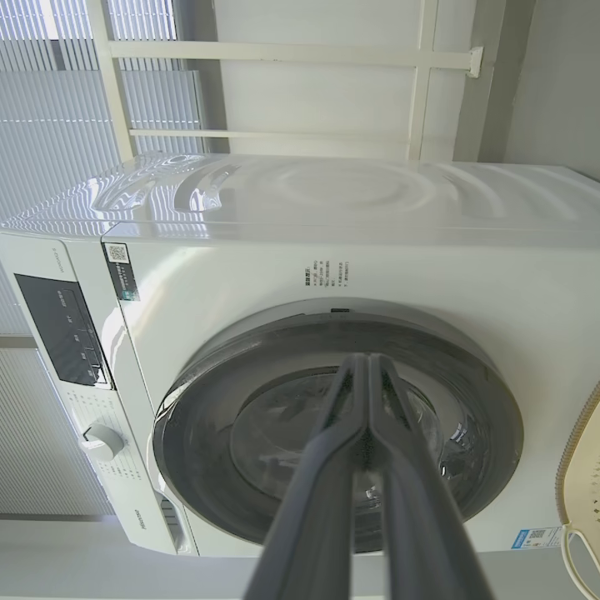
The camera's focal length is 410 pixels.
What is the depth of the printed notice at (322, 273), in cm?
41.9
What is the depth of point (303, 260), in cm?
40.7
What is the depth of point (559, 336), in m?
0.465
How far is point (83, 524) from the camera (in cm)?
186.7
